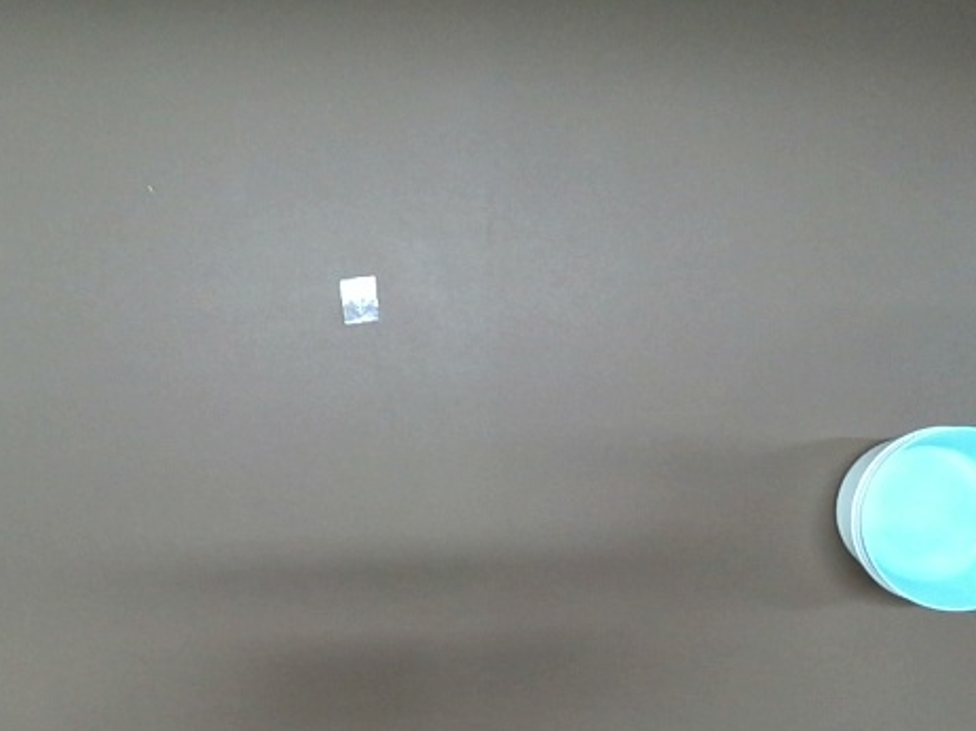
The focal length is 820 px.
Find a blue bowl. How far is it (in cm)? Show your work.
Location: (955, 516)
Opposite edges: (947, 427), (947, 611)
Apparent span = 611 - 427 = 184 px
Physical span: about 12.4 cm
Depth = focal length * physical span / apparent span = 820 * 12.4 / 184 = 55.3 cm
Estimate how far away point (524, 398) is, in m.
0.57
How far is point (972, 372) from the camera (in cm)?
56.9
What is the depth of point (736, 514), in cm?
58.0
